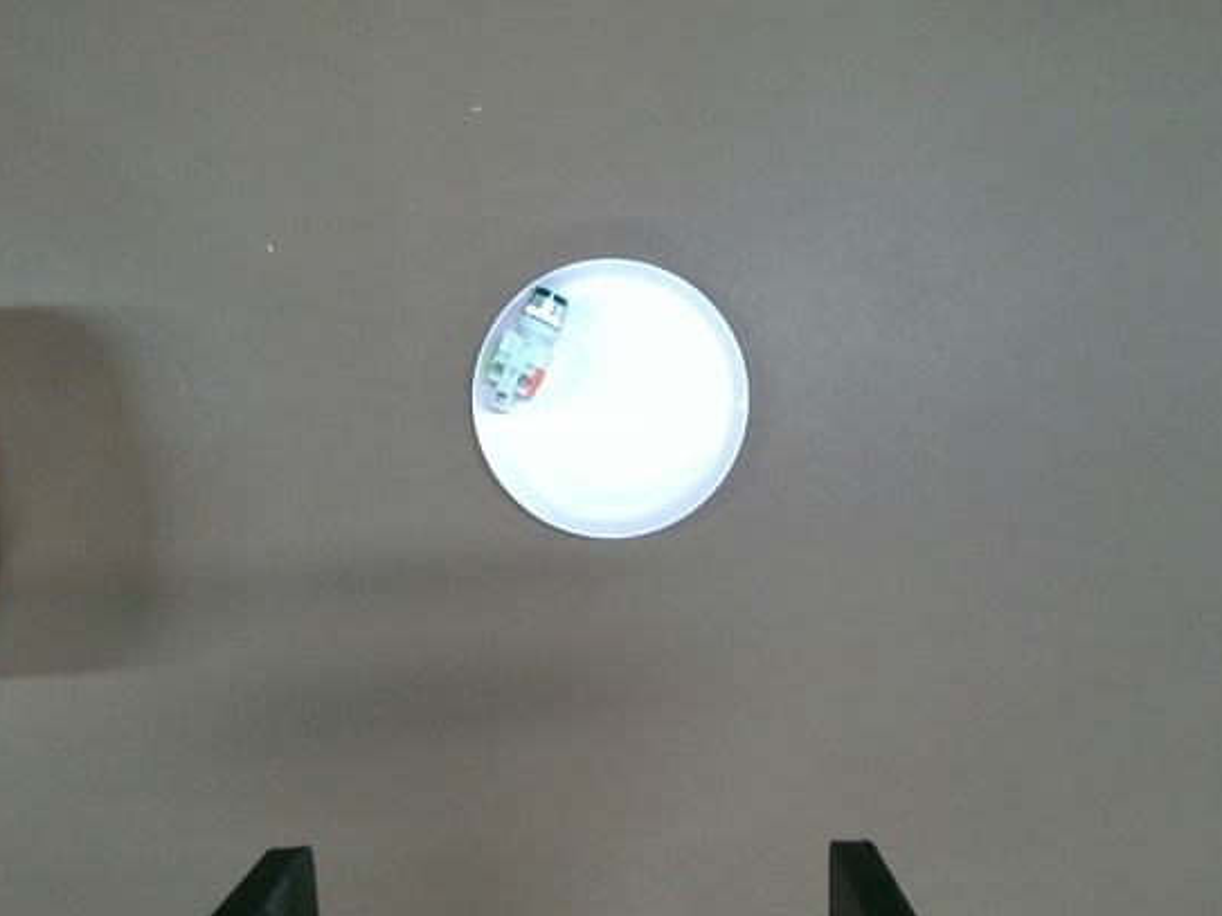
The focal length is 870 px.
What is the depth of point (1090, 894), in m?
0.641
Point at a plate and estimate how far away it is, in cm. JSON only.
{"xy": [629, 437], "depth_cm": 59.7}
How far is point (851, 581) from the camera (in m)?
0.612
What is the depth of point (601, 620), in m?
0.617
